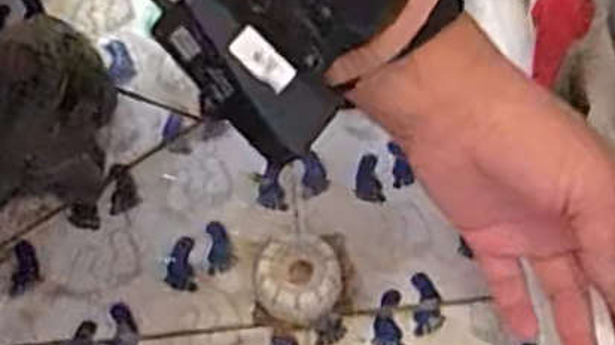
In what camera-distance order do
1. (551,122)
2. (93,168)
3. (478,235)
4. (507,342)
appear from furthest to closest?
1. (93,168)
2. (507,342)
3. (478,235)
4. (551,122)

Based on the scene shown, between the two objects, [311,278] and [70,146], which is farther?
[70,146]

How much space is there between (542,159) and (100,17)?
0.396 m

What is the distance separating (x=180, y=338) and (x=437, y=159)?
227mm

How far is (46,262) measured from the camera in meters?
0.577

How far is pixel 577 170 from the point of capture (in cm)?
36.7

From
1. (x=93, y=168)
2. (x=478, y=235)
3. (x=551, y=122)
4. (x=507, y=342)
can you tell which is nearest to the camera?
(x=551, y=122)

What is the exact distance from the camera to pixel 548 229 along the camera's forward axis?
0.403 metres

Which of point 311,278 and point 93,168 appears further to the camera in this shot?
point 93,168

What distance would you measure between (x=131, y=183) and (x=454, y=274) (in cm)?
21.8

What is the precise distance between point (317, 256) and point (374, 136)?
11.6 centimetres

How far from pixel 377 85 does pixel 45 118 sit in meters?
0.301

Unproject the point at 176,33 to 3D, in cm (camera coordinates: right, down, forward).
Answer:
(-4.6, -4.9, 33.2)

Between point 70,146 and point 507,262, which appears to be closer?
point 507,262

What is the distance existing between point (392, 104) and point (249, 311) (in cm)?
21.9

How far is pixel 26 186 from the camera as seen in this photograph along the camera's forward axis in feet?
1.959

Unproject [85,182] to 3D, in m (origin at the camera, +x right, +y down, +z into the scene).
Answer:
(-0.141, 0.007, 0.597)

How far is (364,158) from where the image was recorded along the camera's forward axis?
611 mm

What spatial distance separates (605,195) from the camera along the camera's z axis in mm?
368

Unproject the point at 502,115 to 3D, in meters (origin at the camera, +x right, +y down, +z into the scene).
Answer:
(0.079, -0.023, 0.366)

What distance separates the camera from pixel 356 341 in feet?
1.771

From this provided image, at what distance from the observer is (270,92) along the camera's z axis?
0.333m

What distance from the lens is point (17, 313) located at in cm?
56.0
